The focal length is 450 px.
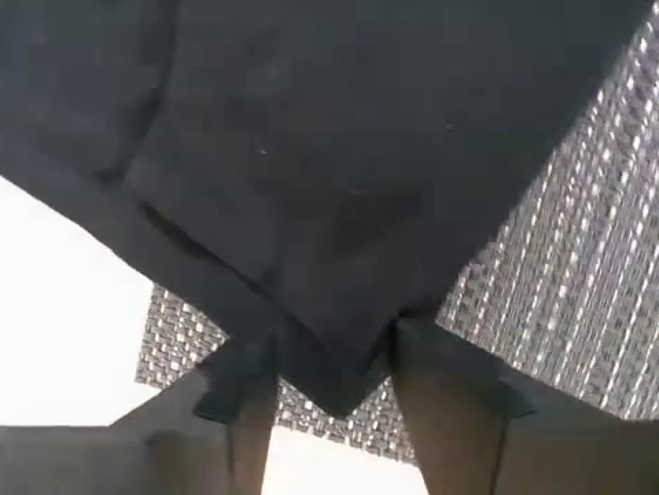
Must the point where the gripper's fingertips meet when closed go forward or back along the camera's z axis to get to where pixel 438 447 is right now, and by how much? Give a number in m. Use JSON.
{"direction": "back", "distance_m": 0.031}

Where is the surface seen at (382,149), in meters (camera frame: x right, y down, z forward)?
(0.015, -0.029, 0.134)

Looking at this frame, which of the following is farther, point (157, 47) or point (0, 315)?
point (0, 315)

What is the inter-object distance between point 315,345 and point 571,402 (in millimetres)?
87

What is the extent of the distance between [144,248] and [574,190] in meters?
0.14

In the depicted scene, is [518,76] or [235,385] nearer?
[235,385]

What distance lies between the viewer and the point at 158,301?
0.15m

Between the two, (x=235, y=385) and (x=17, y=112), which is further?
(x=17, y=112)

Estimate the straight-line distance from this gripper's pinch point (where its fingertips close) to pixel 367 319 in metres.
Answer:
0.03

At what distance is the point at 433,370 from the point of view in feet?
0.26

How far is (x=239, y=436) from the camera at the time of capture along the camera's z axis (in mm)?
62

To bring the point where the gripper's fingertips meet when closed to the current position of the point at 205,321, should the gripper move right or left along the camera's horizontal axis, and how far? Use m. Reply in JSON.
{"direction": "left", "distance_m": 0.044}

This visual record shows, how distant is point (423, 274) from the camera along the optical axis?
0.14 metres

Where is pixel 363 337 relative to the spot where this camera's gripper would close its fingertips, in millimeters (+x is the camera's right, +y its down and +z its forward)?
(9, 8, 29)

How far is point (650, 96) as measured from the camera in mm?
139

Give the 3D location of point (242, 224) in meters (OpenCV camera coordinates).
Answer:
(-0.028, -0.007, 0.141)

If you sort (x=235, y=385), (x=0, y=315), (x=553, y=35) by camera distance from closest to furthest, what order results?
(x=235, y=385) < (x=553, y=35) < (x=0, y=315)

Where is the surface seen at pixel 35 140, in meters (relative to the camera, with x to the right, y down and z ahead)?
(-0.099, -0.036, 0.141)

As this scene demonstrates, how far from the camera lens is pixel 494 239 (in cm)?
14.2

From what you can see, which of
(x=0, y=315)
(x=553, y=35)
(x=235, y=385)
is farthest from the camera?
(x=0, y=315)

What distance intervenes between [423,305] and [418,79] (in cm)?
6.8

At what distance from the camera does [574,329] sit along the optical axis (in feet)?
0.48

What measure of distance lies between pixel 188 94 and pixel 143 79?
1.6 centimetres

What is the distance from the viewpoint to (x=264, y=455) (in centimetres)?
8.4

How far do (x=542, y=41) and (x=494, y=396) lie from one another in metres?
0.11

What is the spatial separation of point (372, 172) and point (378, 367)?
0.06 m

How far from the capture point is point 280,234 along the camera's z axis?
14.1cm
